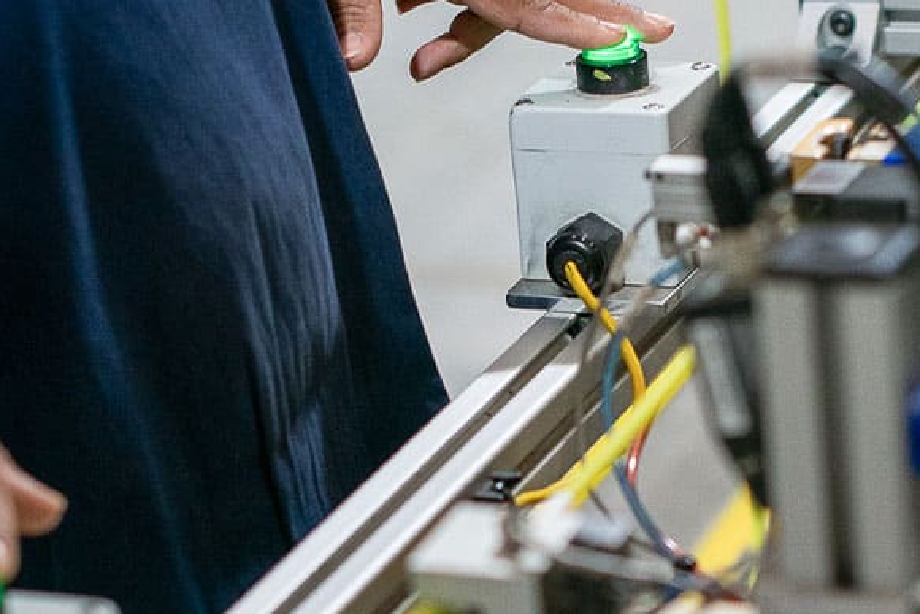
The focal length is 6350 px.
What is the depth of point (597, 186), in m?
2.70
